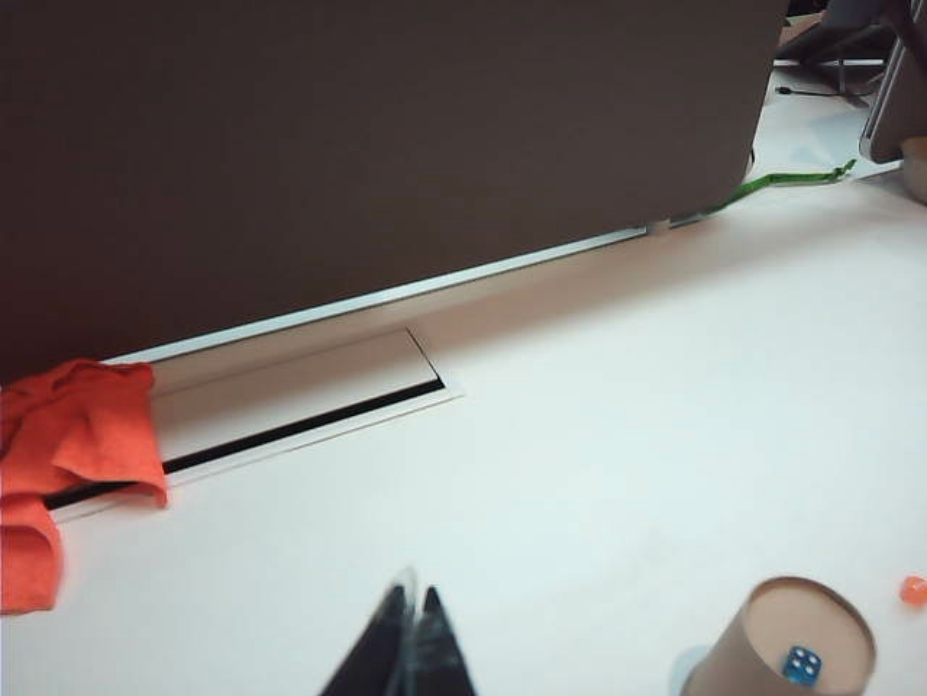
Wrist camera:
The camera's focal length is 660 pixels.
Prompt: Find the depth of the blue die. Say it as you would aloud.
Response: Ten inches.

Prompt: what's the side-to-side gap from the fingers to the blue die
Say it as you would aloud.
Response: Five inches right.

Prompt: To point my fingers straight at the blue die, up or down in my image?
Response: Down.

